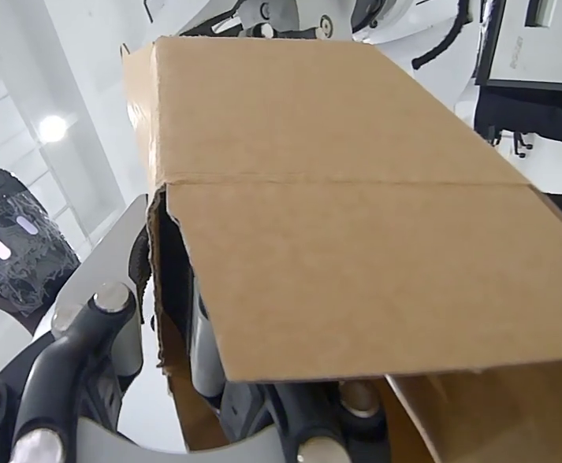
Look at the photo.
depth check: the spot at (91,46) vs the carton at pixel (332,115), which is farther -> Looks like the spot at (91,46).
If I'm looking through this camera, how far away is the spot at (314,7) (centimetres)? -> The depth is 19.4 centimetres.
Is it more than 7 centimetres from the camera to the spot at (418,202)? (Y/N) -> Y
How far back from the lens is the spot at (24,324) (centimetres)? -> Maybe 47.1 centimetres.
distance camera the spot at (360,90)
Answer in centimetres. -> I'd say 12.5 centimetres.
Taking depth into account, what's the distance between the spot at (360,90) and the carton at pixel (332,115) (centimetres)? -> About 1.9 centimetres.
